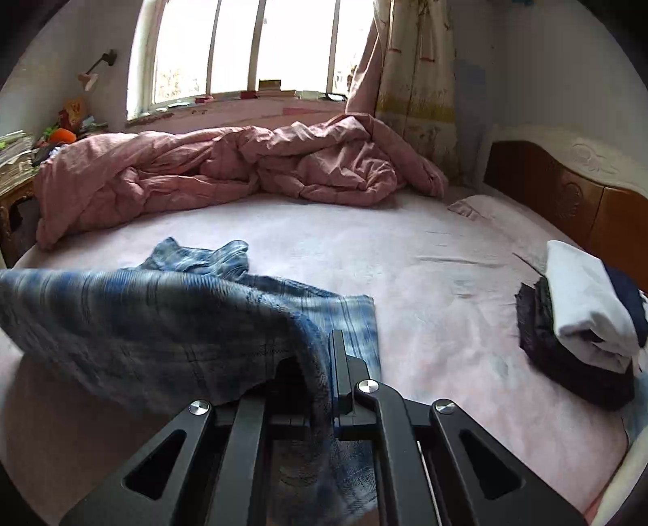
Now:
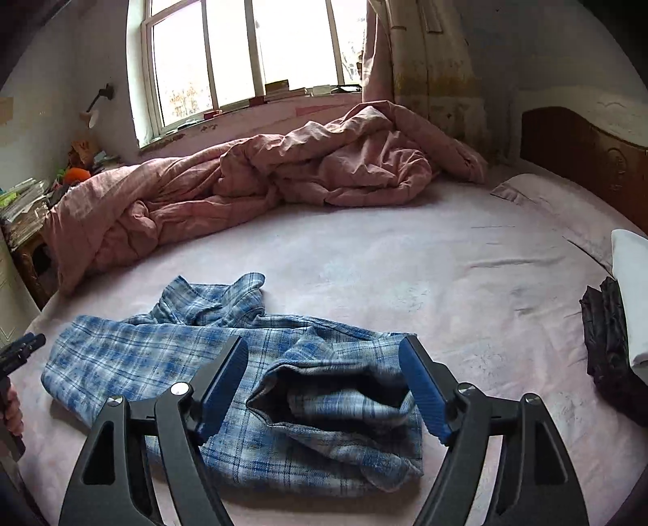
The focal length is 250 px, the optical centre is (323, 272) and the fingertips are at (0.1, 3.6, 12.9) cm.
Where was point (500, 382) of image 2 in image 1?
[441, 338]
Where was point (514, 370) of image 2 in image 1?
[452, 332]
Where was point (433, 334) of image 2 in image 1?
[386, 300]
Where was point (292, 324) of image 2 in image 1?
[272, 282]
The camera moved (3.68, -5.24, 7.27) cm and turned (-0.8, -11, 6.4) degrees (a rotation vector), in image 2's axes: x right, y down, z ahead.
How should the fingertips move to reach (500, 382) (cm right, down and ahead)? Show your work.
Match in image 1: (441, 338)
Lens distortion: too large to triangulate
Depth by eye ≈ 19.8 cm
Right of the camera ≈ 19.1 cm
Down from the camera ≈ 11.8 cm
From the fingertips = (right, down, depth) − fingertips = (19.1, 11.8, 19.8) − (0.1, 3.6, 12.9) = (19.0, 8.2, 6.9) cm
Between the fingers? no
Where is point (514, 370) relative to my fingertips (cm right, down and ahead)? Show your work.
Match in image 1: (452, 332)
Lens distortion: too large to triangulate
Depth by eye ≈ 20.3 cm
Right of the camera ≈ 21.5 cm
Down from the camera ≈ 11.1 cm
From the fingertips = (right, down, depth) − fingertips = (21.5, 11.1, 20.3) − (0.1, 3.6, 12.9) = (21.4, 7.5, 7.4) cm
Between the fingers? no
